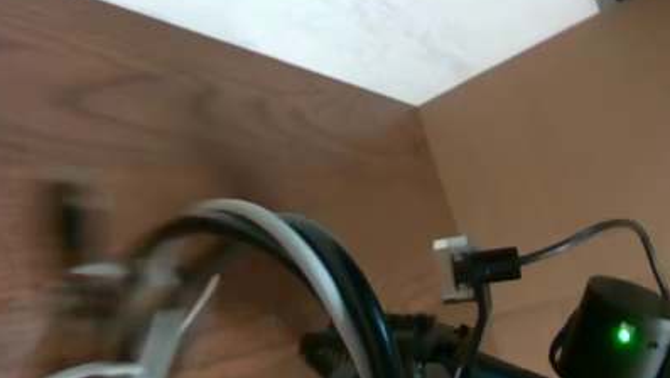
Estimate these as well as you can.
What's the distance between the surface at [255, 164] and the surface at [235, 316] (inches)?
I'd say 6.8 inches.
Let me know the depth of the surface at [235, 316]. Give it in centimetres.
The surface at [235, 316] sits about 49.5 centimetres away.
